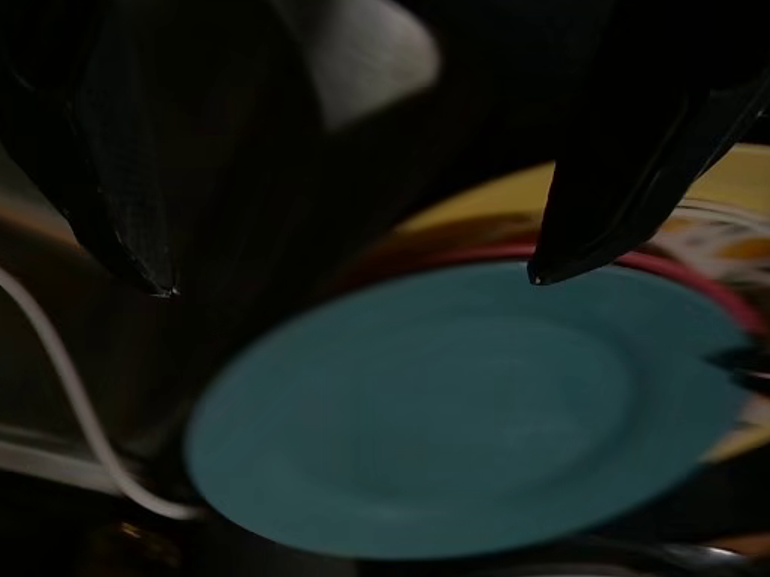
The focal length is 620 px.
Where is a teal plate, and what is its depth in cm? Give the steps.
Position in the image: (463, 410)
Edges: (186, 443), (730, 379)
Size in pixels = √((730 - 186)² + (443 - 379)²) = 548 px
Actual size ≈ 18.4 cm
Depth = focal length · actual size / size in pixels = 620 · 18.4 / 548 = 20.8 cm
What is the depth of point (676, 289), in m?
0.172
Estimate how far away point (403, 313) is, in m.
0.185
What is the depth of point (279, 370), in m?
0.198
